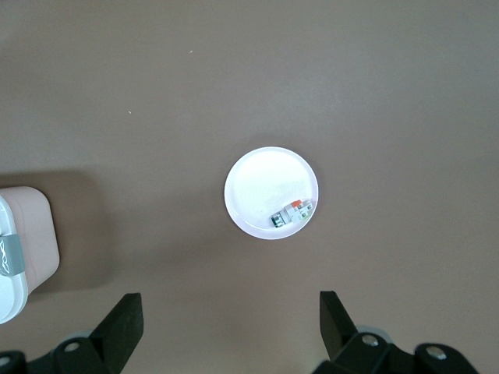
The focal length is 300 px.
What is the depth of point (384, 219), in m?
0.614
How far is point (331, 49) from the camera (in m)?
0.568
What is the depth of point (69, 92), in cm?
58.4
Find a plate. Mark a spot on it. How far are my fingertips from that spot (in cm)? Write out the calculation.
Where the fingertips would meet: at (231, 297), depth ≈ 16.4 cm
Plate: at (270, 177), depth ≈ 60.1 cm
Forward = object depth - fingertip depth = 60.1 - 16.4 = 43.7 cm
Right of the fingertips ≈ 5.0 cm
Down from the fingertips ≈ -8.1 cm
Distance = √(forward² + right² + down²) = √(43.7² + 5.0² + (-8.1)²) = 44.7 cm
